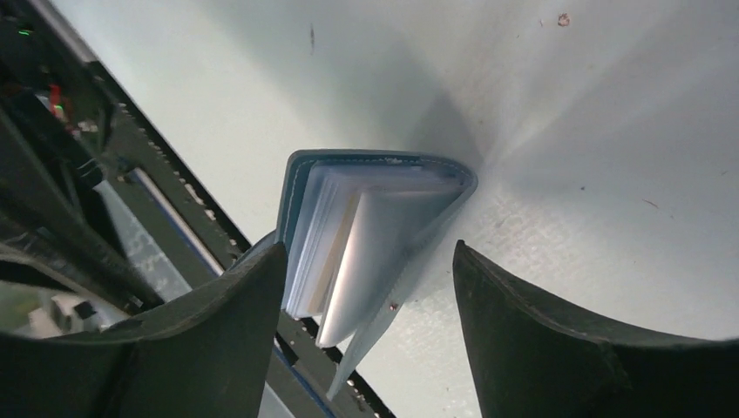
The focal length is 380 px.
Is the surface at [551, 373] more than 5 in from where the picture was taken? No.
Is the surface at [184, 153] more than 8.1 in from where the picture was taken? Yes.
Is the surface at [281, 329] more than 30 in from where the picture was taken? No.
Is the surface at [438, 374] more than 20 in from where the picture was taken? No.
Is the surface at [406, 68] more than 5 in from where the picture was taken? Yes.
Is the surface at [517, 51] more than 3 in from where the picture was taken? Yes.
